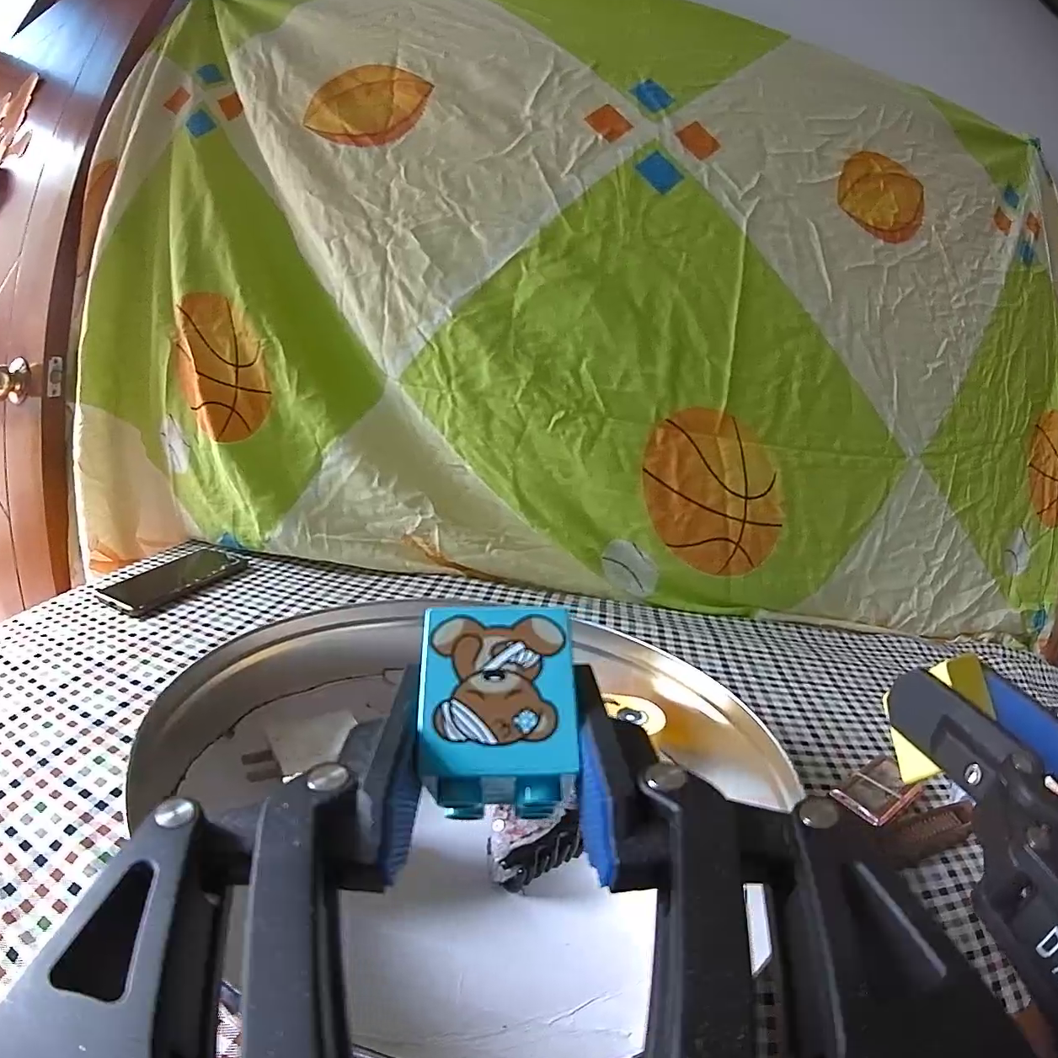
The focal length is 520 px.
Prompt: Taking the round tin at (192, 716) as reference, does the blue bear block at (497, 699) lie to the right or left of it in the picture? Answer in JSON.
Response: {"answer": "right"}

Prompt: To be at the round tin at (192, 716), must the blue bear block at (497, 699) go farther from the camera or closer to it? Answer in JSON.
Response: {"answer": "farther"}

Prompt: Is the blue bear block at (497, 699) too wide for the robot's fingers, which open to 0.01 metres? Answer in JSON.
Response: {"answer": true}

